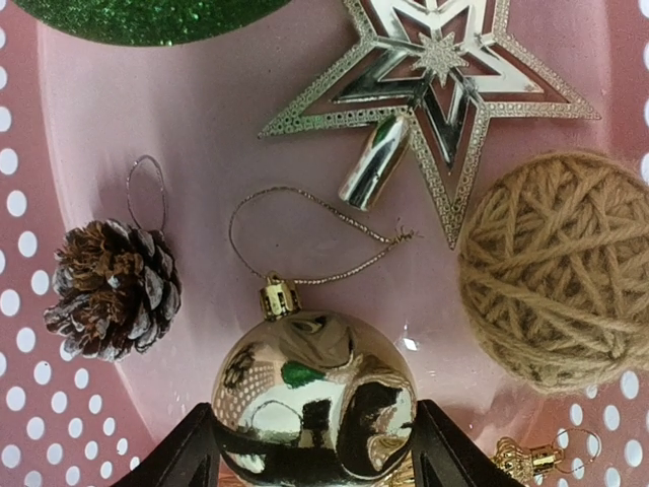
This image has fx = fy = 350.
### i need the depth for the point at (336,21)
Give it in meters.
roughly 0.078 m

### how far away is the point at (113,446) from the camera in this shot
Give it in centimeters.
roughly 12.4 cm

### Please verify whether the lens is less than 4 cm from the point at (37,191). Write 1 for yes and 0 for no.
0

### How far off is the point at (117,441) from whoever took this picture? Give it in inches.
roughly 5.0 in

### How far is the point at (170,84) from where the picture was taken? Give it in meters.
roughly 0.089 m

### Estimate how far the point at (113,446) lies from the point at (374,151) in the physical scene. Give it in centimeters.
roughly 16.5 cm

